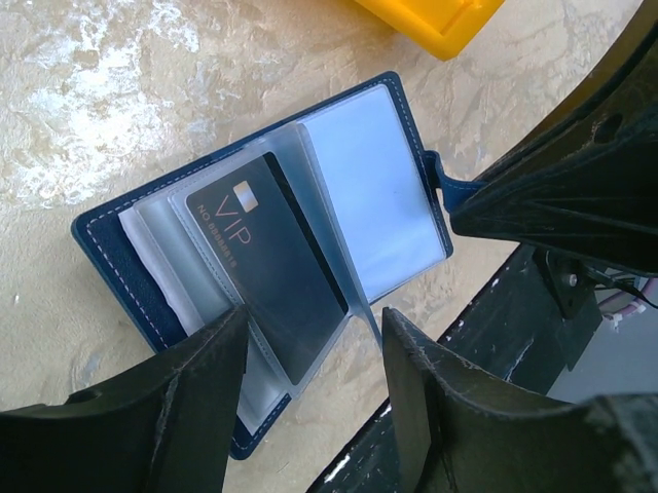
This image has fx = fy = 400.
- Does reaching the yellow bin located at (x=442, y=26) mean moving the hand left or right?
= right
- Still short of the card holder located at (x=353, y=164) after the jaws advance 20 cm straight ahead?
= No
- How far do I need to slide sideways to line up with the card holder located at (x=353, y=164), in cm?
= right: 1.6
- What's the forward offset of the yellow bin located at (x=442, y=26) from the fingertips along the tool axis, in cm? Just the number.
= 12.6
